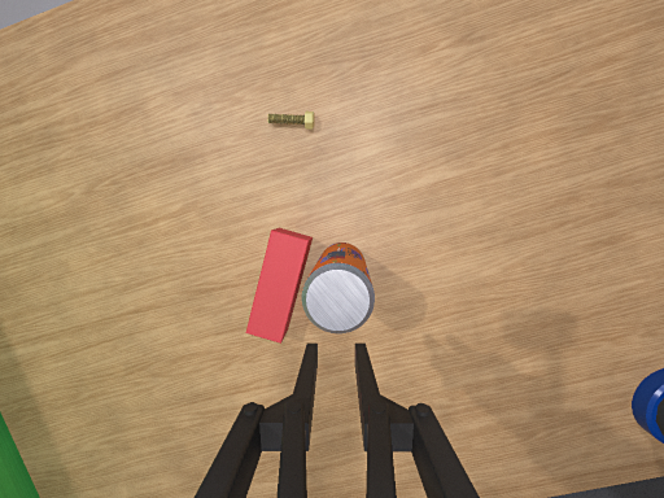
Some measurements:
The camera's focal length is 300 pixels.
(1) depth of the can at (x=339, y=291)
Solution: Approx. 20.8 cm
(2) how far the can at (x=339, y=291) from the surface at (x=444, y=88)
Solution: Approx. 24.9 cm
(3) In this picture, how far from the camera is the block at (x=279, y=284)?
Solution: Approx. 30.9 cm
